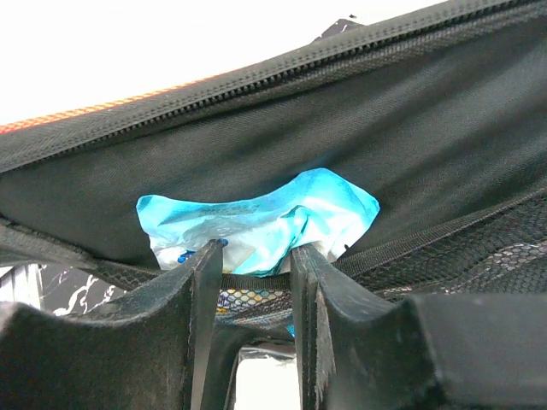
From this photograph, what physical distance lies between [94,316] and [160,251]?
6.6 centimetres

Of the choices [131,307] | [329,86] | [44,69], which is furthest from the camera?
[44,69]

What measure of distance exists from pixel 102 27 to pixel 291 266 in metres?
0.485

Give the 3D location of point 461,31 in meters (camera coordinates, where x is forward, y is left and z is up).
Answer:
(0.088, -0.050, 0.047)

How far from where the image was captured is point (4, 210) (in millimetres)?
110

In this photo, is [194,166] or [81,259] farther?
[81,259]

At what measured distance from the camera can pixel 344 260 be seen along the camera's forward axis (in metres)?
0.160

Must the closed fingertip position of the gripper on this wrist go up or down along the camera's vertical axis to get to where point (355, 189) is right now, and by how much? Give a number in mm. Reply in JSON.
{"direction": "up", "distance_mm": 24}

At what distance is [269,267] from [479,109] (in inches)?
3.73

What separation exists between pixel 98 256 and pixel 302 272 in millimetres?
88

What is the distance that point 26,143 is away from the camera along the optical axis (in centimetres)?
9.0

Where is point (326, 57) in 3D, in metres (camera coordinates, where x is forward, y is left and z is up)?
(0.086, -0.014, 0.039)

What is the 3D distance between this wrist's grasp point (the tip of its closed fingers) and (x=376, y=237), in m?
0.055

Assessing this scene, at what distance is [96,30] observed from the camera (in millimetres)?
453

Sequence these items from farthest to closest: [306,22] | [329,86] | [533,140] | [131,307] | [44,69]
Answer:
[306,22] > [44,69] > [533,140] > [329,86] > [131,307]

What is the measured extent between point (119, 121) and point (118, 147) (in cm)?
1.2

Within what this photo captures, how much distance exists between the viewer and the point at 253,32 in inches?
22.65

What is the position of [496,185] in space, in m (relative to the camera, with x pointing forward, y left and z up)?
(0.144, -0.096, 0.010)

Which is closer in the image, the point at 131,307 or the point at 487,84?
the point at 131,307

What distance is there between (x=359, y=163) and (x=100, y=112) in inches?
3.36

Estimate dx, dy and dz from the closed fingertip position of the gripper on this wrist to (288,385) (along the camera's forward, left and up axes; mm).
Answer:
(165, -22, -151)

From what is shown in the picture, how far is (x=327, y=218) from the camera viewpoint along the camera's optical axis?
12.8 centimetres

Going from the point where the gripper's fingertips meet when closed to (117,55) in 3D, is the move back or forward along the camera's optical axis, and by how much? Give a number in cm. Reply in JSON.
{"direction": "forward", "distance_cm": 33.4}

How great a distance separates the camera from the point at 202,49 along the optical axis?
0.546 meters

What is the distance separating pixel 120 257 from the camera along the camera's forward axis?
14.1 cm

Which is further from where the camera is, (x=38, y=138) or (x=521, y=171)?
(x=521, y=171)

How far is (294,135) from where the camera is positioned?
0.107m
